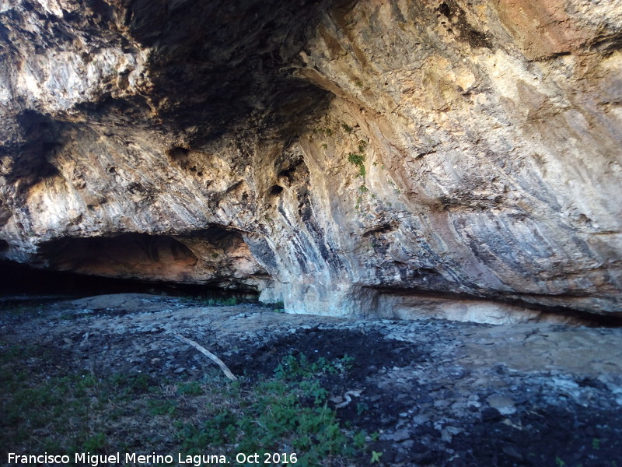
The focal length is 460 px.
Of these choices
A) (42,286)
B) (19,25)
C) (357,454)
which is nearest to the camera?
(357,454)

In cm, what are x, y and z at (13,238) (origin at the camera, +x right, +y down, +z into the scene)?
(-793, 13, 1227)

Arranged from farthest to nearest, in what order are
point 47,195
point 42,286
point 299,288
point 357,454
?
1. point 42,286
2. point 47,195
3. point 299,288
4. point 357,454

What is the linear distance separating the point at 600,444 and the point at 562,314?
353 centimetres

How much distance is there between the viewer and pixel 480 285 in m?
6.73

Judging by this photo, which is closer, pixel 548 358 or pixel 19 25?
pixel 548 358

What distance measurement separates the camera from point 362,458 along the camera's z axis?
3738 millimetres

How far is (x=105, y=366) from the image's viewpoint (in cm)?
593

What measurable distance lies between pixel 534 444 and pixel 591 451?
0.38m

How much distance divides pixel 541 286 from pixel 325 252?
3.55 metres

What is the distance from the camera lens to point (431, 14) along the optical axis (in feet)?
15.4

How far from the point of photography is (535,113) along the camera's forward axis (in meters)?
4.75

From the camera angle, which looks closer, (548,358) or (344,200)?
(548,358)

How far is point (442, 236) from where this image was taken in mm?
6527

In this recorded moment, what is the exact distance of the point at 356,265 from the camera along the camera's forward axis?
797cm

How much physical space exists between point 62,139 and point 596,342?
31.3 ft

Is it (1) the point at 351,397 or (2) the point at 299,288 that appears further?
(2) the point at 299,288

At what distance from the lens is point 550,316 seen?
6.81 meters

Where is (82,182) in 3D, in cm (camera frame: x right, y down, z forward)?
(-491, -110, 991)

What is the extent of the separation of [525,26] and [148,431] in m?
5.14

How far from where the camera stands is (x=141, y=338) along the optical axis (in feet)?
23.2

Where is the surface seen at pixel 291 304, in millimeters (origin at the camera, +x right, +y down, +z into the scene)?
(-399, 1432, 9266)

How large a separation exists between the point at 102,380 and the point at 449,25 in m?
5.51
